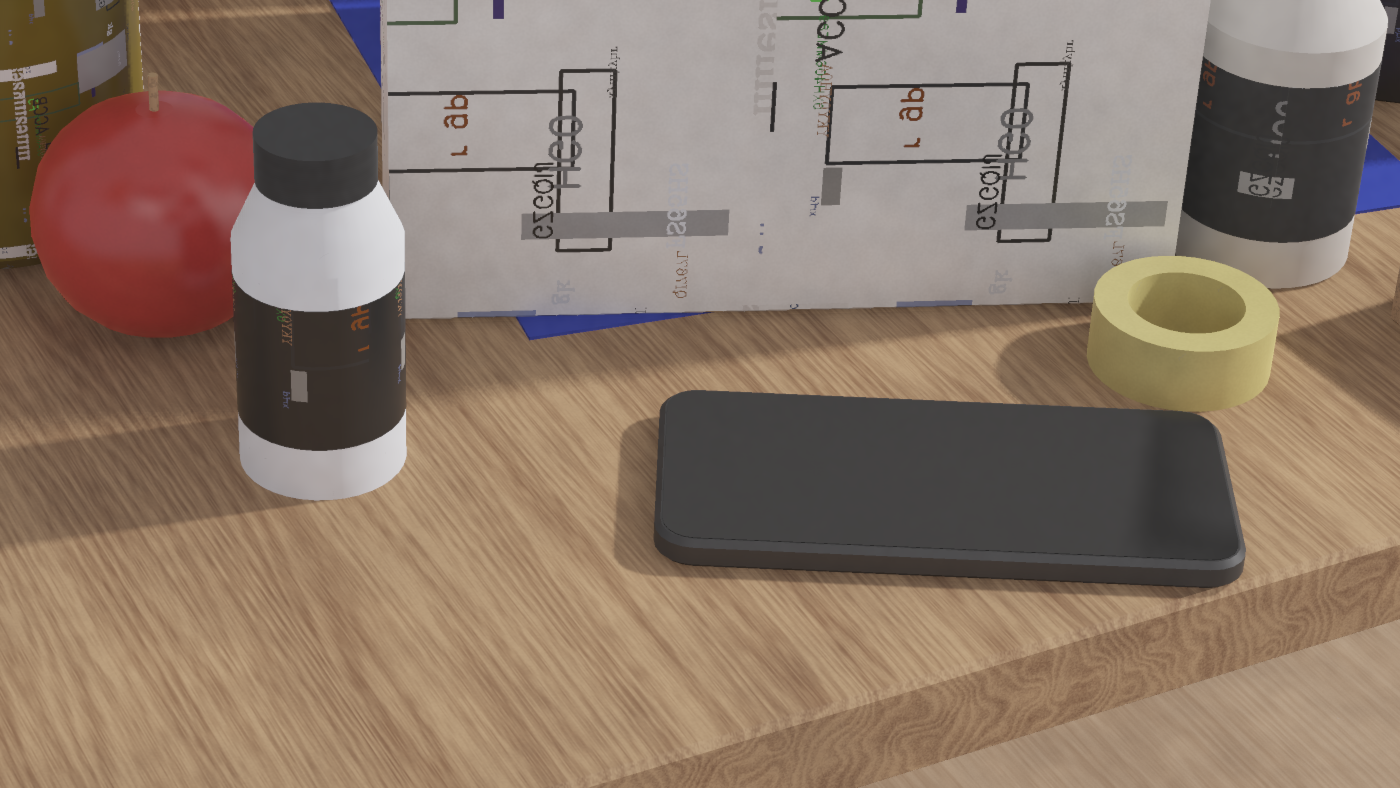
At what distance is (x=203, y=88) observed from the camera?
3.264ft

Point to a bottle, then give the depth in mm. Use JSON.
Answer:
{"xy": [319, 309], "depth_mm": 781}

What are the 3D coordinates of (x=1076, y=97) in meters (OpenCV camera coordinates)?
(0.101, -0.080, 0.869)

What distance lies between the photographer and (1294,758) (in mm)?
1946

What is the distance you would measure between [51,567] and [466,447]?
4.46 inches

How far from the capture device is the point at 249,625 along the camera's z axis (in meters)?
0.767

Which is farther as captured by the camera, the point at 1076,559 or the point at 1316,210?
the point at 1316,210

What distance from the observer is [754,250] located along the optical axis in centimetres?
88.4

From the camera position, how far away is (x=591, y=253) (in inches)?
34.58

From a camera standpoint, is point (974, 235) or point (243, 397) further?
point (974, 235)

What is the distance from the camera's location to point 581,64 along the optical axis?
2.778ft

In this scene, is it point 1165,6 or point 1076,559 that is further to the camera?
point 1165,6

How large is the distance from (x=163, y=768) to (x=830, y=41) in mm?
268

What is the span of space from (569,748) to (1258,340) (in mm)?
238

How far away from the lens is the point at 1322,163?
2.945 ft

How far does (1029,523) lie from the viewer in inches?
31.55

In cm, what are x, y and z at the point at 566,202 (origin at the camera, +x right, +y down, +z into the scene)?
(-3.6, -5.2, 86.9)

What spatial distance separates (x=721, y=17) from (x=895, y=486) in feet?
0.436
